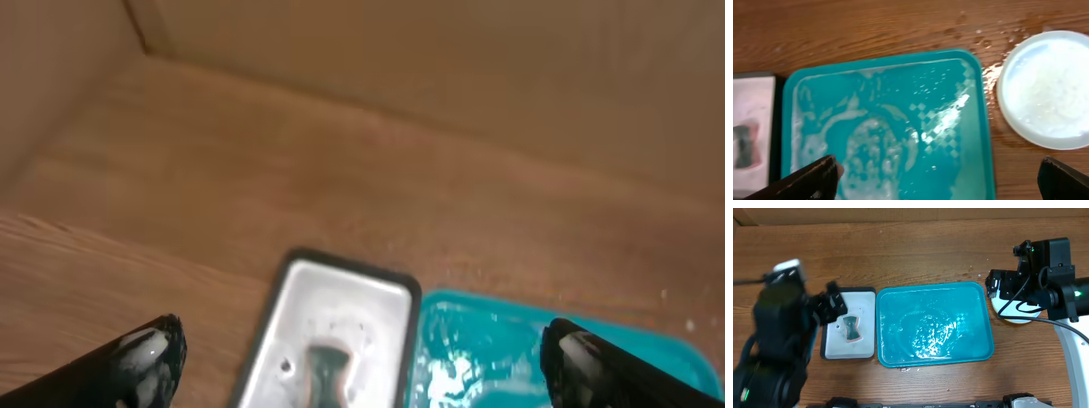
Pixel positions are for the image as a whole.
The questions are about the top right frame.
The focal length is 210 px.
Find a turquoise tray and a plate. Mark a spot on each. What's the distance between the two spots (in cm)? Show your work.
Turquoise tray: pixel (964, 168), depth ≈ 35.8 cm
Plate: pixel (1062, 89), depth ≈ 33.8 cm
Offset across the image ≈ 20.7 cm
Depth offset = 35.8 - 33.8 = 2.0 cm
Straight-line distance = sqrt(offset across the image^2 + depth offset^2) = sqrt(20.7^2 + 2.0^2) = 20.8 cm
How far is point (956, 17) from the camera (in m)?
0.400
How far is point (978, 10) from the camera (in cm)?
39.3
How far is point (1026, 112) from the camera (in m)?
0.344
